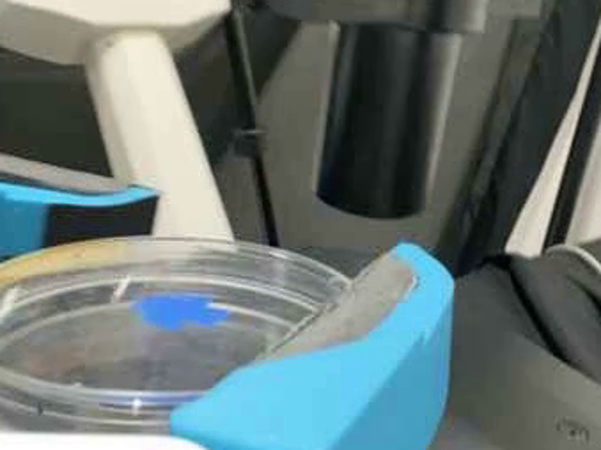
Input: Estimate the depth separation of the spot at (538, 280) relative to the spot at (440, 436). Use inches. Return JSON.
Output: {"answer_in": 17.4}
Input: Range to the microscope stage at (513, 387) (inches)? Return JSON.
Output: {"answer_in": 12.7}
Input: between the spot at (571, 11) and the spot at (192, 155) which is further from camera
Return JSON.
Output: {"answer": "spot at (571, 11)"}
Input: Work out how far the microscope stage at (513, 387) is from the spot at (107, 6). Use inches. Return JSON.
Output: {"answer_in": 11.0}
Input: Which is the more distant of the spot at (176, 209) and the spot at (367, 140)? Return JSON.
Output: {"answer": "spot at (176, 209)"}
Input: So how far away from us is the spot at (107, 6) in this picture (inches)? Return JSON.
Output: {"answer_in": 16.3}
